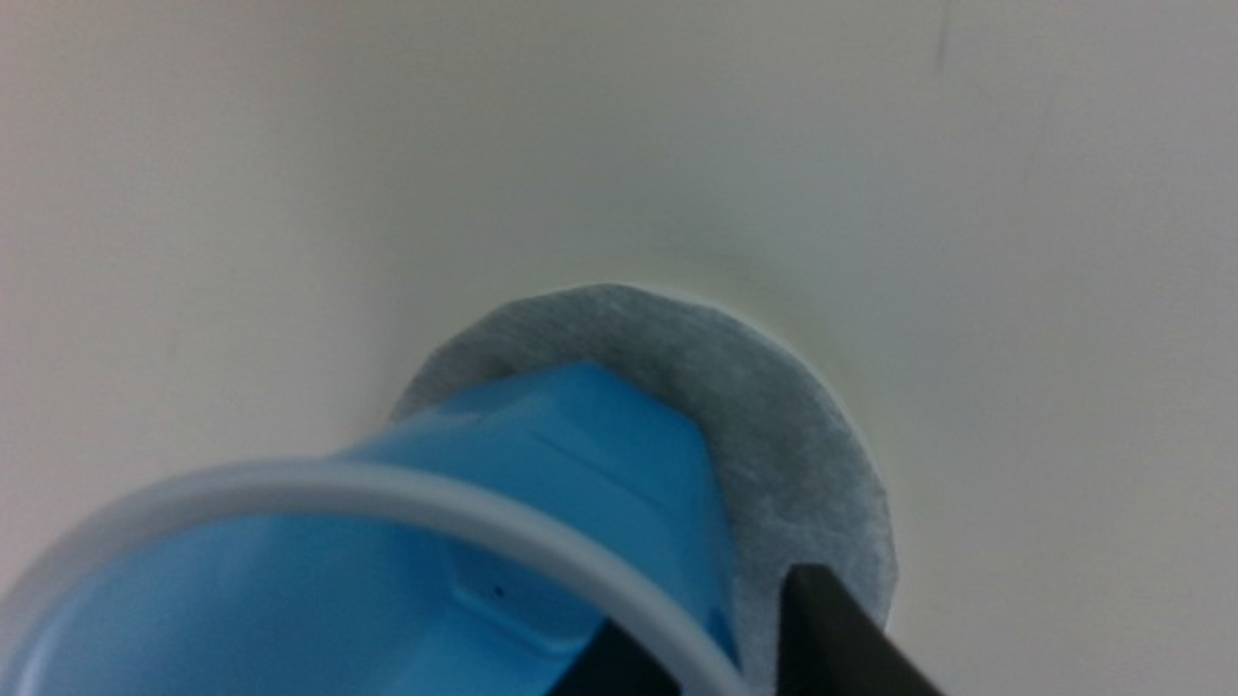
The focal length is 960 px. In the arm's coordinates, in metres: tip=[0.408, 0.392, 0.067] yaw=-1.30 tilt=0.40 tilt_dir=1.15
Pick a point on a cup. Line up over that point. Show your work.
Cup: at (487, 553)
Spot straight below the gripper: (731, 633)
Error right in the picture ≈ -0.050 m
Error up in the picture ≈ -0.002 m
Picture right, in the arm's axes = (cos(yaw), sin(yaw)) = (cos(-1.30), sin(-1.30)) = (0.267, -0.964)
Picture up, in the arm's axes = (-sin(yaw), cos(yaw)) = (0.964, 0.267)
Move = error right * picture right + error up * picture up = -0.050 * (0.267, -0.964) + (-0.002) * (0.964, 0.267) = (-0.015, 0.048) m
New position = tip + move = (0.408, 0.392) + (-0.015, 0.048) = (0.393, 0.440) m
Distance to move = sqrt((-0.015)^2 + 0.048^2) = 0.050 m
Lined up already (within 0.02 m)? 0.050 >= 0.02, so no
